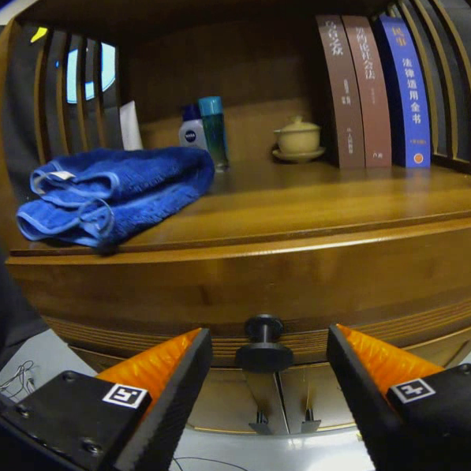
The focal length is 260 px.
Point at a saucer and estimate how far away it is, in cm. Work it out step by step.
Location: (298, 156)
Opposite edges: (274, 155), (321, 154)
Apparent size = √((321 − 274)² + (155 − 154)²) = 47 px
Real size ≈ 7.4 cm
Depth = focal length × real size / apparent size = 260 × 7.4 / 47 = 40.9 cm
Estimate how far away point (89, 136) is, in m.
0.312
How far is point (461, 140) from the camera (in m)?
0.246
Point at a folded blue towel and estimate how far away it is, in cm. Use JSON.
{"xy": [115, 195], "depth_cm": 17.6}
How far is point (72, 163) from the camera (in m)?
0.231
